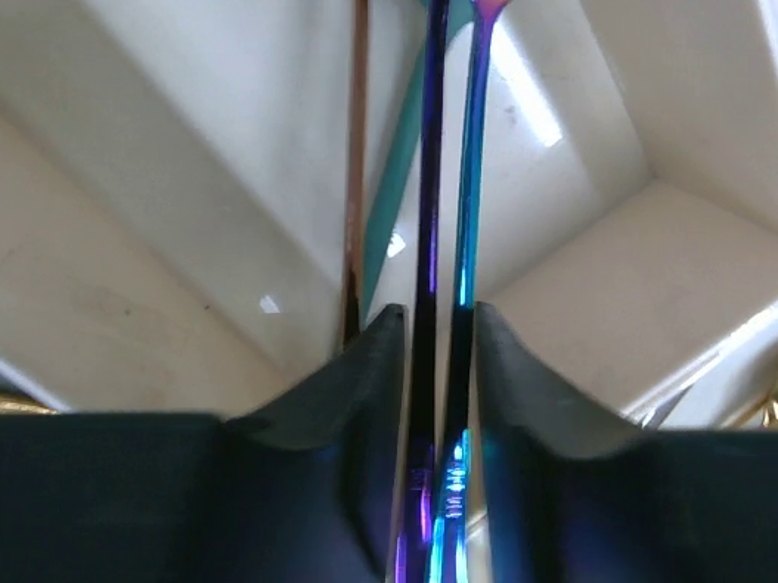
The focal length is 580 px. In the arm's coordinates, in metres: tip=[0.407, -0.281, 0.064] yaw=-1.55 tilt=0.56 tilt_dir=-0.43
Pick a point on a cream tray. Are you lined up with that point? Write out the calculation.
Cream tray: at (133, 109)
Spot straight below the gripper: (411, 268)
Error right in the picture ~ -0.070 m
Error up in the picture ~ 0.052 m
Picture right, in the arm's axes = (cos(yaw), sin(yaw)) = (cos(-1.55), sin(-1.55)) = (0.021, -1.000)
Picture up, in the arm's axes = (-sin(yaw), cos(yaw)) = (1.000, 0.021)
Move = error right * picture right + error up * picture up = -0.070 * (0.021, -1.000) + 0.052 * (1.000, 0.021) = (0.051, 0.071) m
Goal = tip + move = (0.407, -0.281) + (0.051, 0.071) = (0.458, -0.210) m
Length of the move = sqrt(0.051**2 + 0.071**2) = 0.087 m
Lined up (within 0.02 m)? 0.087 >= 0.02, so no
